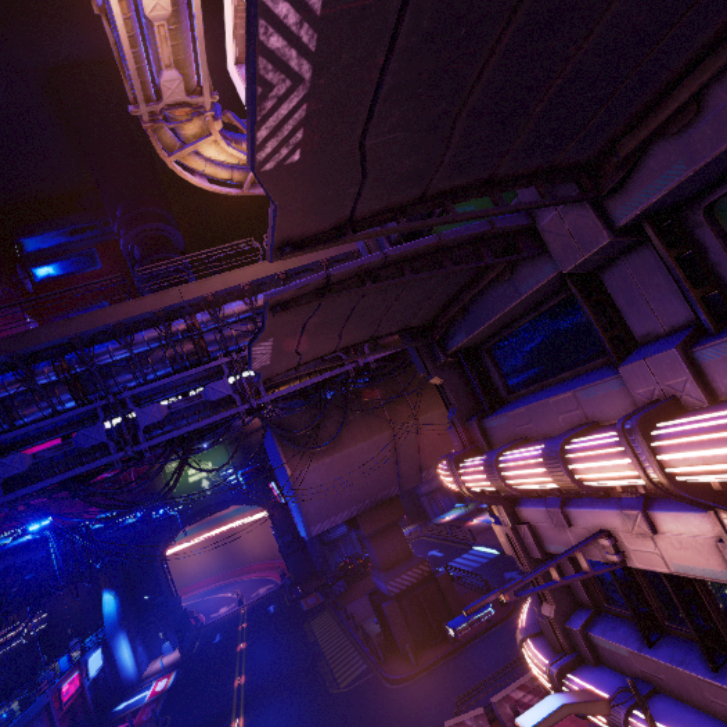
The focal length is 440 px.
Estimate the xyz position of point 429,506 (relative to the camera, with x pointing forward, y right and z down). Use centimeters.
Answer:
(5201, 766, 1677)

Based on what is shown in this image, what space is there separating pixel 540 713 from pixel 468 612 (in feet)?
5.24

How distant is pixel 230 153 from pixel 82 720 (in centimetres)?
4006

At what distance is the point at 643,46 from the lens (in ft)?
12.6

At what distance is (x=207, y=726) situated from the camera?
81.0 feet

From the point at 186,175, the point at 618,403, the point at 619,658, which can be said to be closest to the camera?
the point at 618,403

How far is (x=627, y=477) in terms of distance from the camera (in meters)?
5.84

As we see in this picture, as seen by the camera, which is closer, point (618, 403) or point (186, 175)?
point (618, 403)

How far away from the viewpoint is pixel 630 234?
5810 mm

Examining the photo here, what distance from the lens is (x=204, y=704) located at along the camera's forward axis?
91.3 feet

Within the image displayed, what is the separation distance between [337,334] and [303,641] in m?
31.2

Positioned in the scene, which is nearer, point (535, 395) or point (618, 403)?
point (618, 403)

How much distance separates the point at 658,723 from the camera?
724 cm

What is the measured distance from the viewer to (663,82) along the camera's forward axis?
440 centimetres

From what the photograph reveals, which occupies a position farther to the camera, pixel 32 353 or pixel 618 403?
pixel 32 353

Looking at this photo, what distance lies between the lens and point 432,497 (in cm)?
5255

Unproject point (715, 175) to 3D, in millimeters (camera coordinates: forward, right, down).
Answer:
(4926, 3684, -1972)

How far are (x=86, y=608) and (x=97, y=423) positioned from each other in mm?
37877

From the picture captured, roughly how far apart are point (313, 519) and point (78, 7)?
64.8m

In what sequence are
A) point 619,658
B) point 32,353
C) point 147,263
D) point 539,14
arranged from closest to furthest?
1. point 539,14
2. point 619,658
3. point 32,353
4. point 147,263

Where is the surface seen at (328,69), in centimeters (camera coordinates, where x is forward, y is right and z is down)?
(260, -21, -170)

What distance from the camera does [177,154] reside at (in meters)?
17.0

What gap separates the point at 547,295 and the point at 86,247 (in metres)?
71.9
